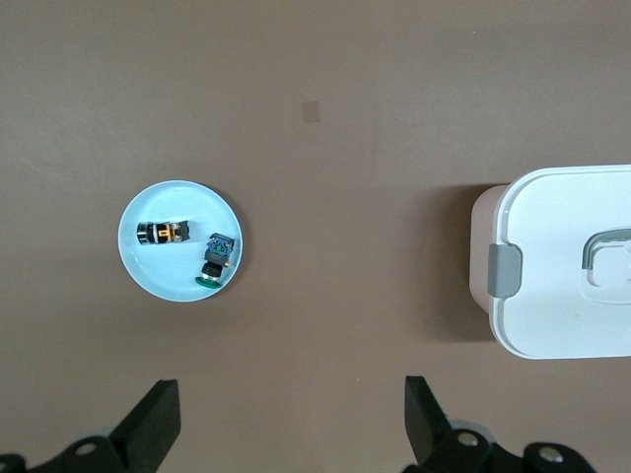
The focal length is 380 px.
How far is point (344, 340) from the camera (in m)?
0.62
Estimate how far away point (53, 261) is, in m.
0.59
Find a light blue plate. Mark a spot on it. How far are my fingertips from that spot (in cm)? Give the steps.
Where the fingertips would meet: at (294, 385), depth ≈ 16.4 cm
Light blue plate: at (165, 268), depth ≈ 59.3 cm
Ahead = object depth − fingertip depth = 59.3 − 16.4 = 42.9 cm
Right of the fingertips ≈ -22.9 cm
Down from the fingertips ≈ -1.9 cm
Total distance = √(ahead² + right² + down²) = √(42.9² + (-22.9)² + (-1.9)²) = 48.7 cm
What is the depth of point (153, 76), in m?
0.55
